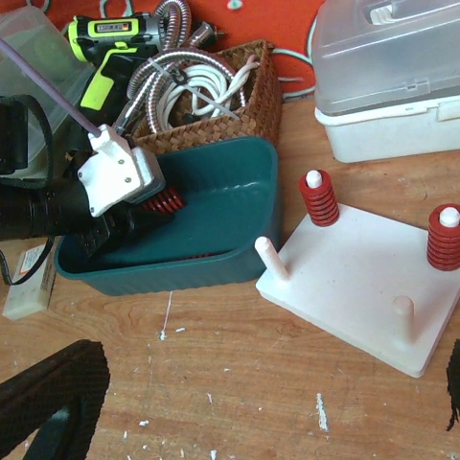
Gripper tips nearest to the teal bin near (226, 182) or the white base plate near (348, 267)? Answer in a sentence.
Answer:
Go with the white base plate.
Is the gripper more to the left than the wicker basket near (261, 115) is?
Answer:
no
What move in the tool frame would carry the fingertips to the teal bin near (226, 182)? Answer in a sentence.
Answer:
It's 2.6 in left, 3.3 in down and 14.2 in forward in the gripper's frame.
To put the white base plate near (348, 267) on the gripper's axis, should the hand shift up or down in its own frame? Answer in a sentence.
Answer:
You'd move down.
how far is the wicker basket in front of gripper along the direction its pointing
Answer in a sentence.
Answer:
That'd be 14.7 in.
